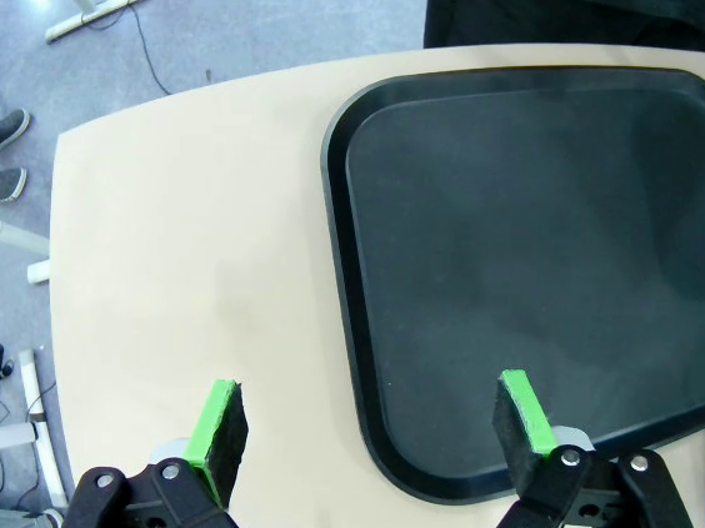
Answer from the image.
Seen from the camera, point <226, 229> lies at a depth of 28 centimeters.
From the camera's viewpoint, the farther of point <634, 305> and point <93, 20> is point <93, 20>.
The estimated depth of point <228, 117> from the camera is 29 centimeters.
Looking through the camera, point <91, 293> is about 28 centimeters away.
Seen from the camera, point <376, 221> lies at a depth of 27 centimeters.
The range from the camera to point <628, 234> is 26 centimeters.
